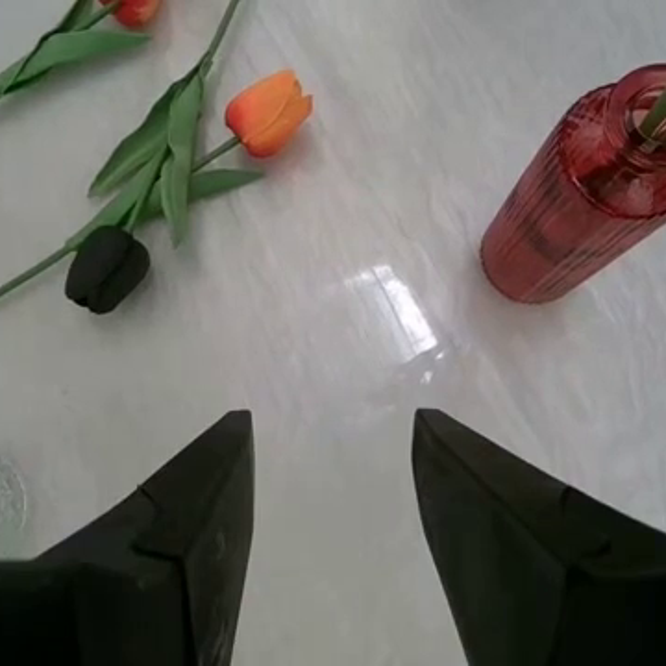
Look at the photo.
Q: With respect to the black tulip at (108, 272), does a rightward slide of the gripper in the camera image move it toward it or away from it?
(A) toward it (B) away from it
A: (B)
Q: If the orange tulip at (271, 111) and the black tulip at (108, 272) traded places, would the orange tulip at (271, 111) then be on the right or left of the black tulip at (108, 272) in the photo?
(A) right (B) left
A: (B)
